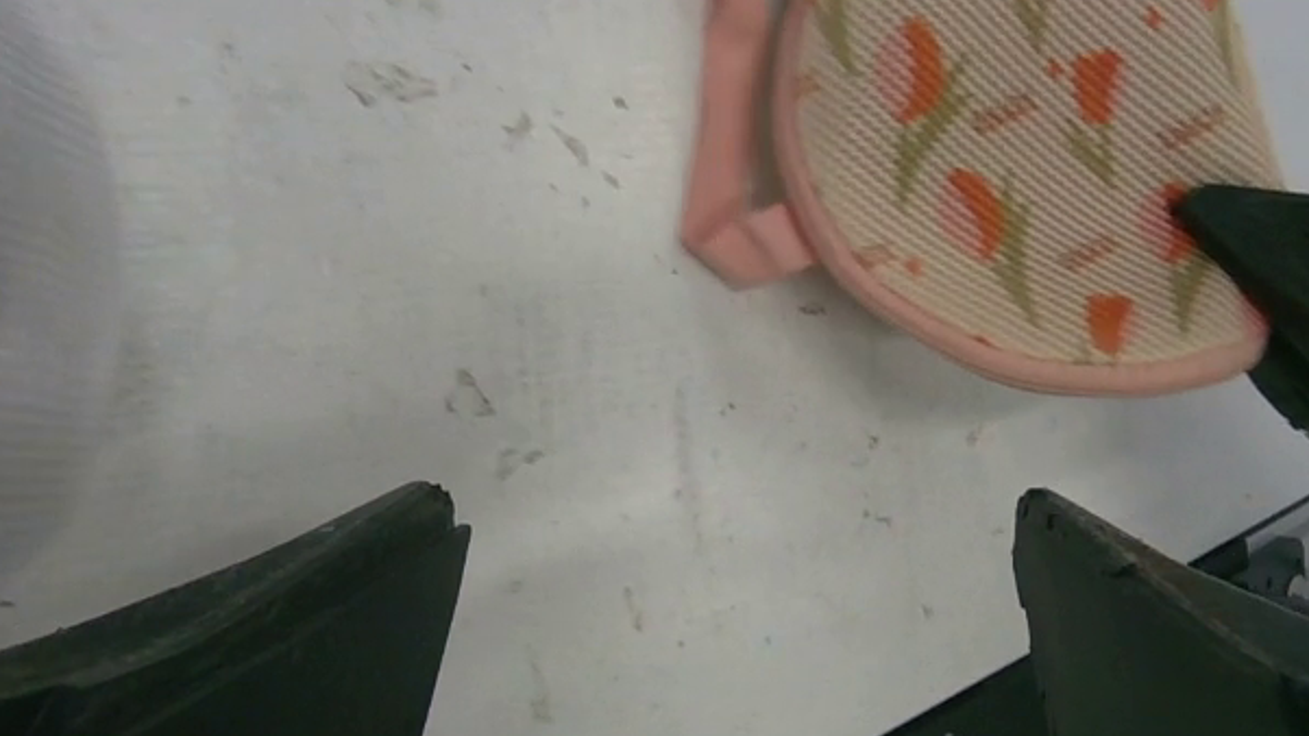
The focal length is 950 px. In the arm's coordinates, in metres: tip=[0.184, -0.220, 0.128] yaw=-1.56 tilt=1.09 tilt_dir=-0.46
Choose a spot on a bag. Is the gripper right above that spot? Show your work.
Bag: at (996, 57)
Spot straight below the gripper: (445, 472)
Offset right in the picture ≈ 0.140 m
Offset up in the picture ≈ 0.123 m
Picture right, in the arm's axes = (cos(yaw), sin(yaw)) = (cos(-1.56), sin(-1.56)) = (0.011, -1.000)
Picture up, in the arm's axes = (-sin(yaw), cos(yaw)) = (1.000, 0.011)
Move = offset right × picture right + offset up × picture up = 0.140 × (0.011, -1.000) + 0.123 × (1.000, 0.011) = (0.125, -0.139) m
Goal = tip + move = (0.184, -0.220) + (0.125, -0.139) = (0.309, -0.359) m
Distance to move = √(0.125² + (-0.139)²) = 0.187 m
Lined up (within 0.02 m)? 0.187 ≥ 0.02, so no
